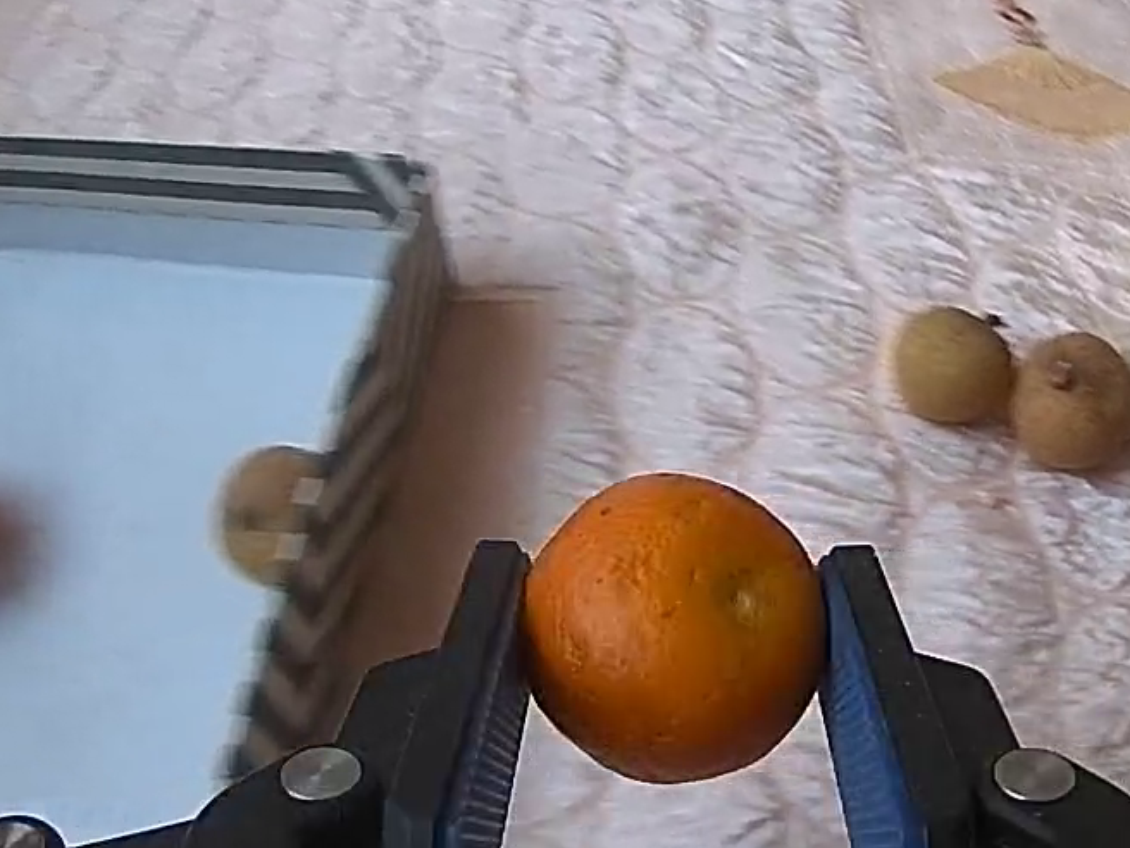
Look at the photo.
To fit around the large orange at x=667, y=612, the fingers should spread 3.2 centimeters.
The depth of the large orange at x=667, y=612 is 10.3 centimeters.
